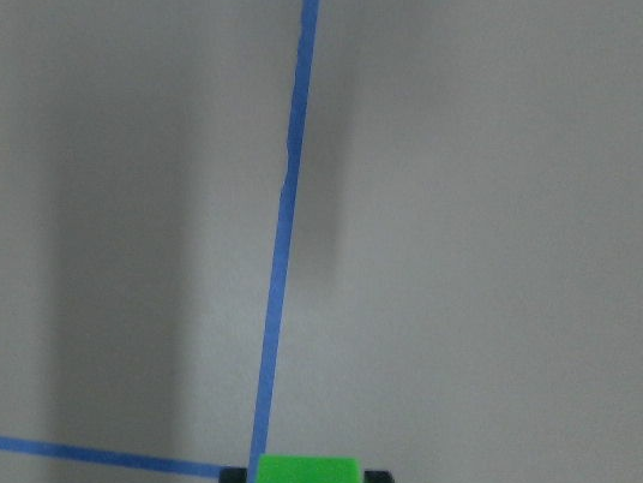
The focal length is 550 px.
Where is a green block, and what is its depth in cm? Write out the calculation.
Pixel: (278, 471)
Edges: (257, 472), (359, 472)
Apparent size = 359 − 257 = 102 px
Real size ≈ 3.0 cm
Depth = focal length × real size ÷ apparent size = 550 × 3.0 ÷ 102 = 16.2 cm
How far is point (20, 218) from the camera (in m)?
0.36
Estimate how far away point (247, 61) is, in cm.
33.9
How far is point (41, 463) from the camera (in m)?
0.38
